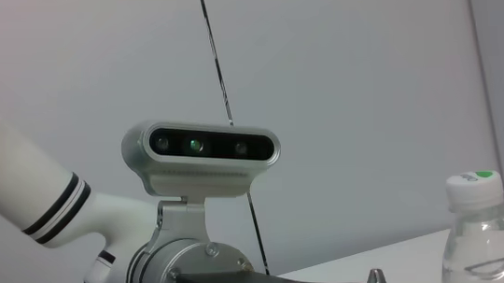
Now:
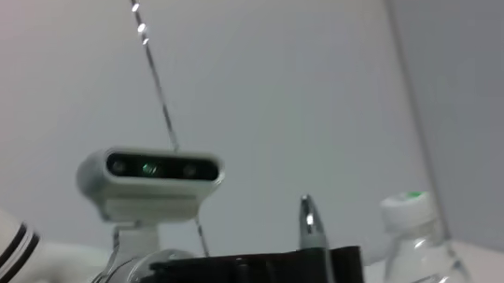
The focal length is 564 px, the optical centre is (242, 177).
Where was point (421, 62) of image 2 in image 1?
[499, 24]
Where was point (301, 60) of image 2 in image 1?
[368, 16]
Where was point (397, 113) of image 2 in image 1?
[467, 78]
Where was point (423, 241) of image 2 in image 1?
[490, 224]
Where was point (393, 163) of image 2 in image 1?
[458, 132]
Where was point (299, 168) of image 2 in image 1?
[356, 132]
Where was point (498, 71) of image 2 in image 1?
out of view
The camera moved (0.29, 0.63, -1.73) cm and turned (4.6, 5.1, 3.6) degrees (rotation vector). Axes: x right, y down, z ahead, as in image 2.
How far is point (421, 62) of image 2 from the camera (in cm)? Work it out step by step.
Same point in image 1: (499, 24)
Lens distortion: small
With the camera's turn undone = (499, 24) rotated by (-4.6, -5.1, -3.6) degrees = (428, 63)
Parallax in x = 428 - 421 = 7 px, too small to triangulate
Depth ≈ 79.9 cm
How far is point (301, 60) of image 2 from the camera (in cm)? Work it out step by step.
Same point in image 1: (368, 16)
Lens distortion: small
With the camera's turn undone = (368, 16) rotated by (-4.6, -5.1, -3.6) degrees = (306, 60)
Parallax in x = 306 - 301 = 5 px, too small to triangulate
Depth ≈ 82.7 cm
